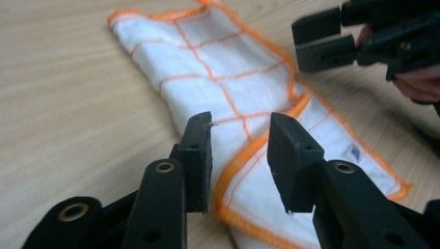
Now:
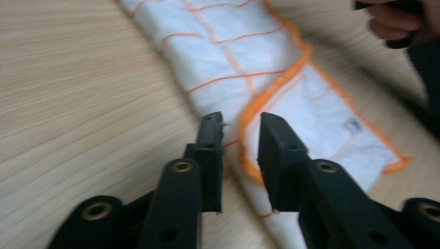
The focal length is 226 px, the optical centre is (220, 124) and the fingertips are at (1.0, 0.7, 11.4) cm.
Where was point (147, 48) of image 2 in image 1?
[146, 88]
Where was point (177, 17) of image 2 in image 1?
[175, 56]
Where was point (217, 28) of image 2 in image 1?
[215, 65]
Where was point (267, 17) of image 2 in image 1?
[265, 52]
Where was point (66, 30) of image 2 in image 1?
[67, 76]
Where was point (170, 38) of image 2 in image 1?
[167, 82]
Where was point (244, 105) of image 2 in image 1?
[238, 150]
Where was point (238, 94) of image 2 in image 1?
[234, 138]
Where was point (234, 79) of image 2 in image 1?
[231, 121]
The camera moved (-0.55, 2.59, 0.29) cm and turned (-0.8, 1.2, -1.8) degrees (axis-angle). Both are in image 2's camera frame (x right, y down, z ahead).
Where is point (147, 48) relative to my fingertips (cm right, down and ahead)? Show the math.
In image 1: (146, 88)
Lens distortion: small
Corrected for the turn = (146, 88) rotated by (0.8, -1.2, 1.8) degrees = (142, 82)
Disparity in y = 82 - 48 = 34 px
Pixels from centre = 82 - 124 = -42 px
Depth = (focal length * move down - pixels from centre * move ahead) / disparity = (226 * 2.59 - (-42) * 0.29) / 34 = (585.34 - (-12.18)) / 34 = 597.52 / 34 = 17.6 cm
Right of the camera = (x - centre x) * depth / focal length = (147 - 220) * 17.6 / 226 = -5.7 cm
Down from the camera = (y - centre y) * depth / focal length = (48 - 124) * 17.6 / 226 = -5.9 cm
Offset = (right, down, depth) - fingertips = (-5.7, -5.9, 17.6) - (1.0, 0.7, 11.4) = (-6.7, -6.6, 6.2) cm
Is that point where the fingertips would close? no
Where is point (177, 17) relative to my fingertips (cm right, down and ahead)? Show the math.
In image 1: (175, 56)
Lens distortion: small
Corrected for the turn = (175, 56) rotated by (0.8, -1.2, 1.8) degrees = (172, 51)
Disparity in y = 51 - 17 = 34 px
Pixels from centre = 51 - 124 = -73 px
Depth = (focal length * move down - pixels from centre * move ahead) / disparity = (226 * 2.59 - (-73) * 0.29) / 34 = (585.34 - (-21.17)) / 34 = 606.51 / 34 = 17.8 cm
Right of the camera = (x - centre x) * depth / focal length = (177 - 220) * 17.8 / 226 = -3.4 cm
Down from the camera = (y - centre y) * depth / focal length = (17 - 124) * 17.8 / 226 = -8.4 cm
Offset = (right, down, depth) - fingertips = (-3.4, -8.4, 17.8) - (1.0, 0.7, 11.4) = (-4.4, -9.1, 6.4) cm
Is that point where the fingertips would close? no
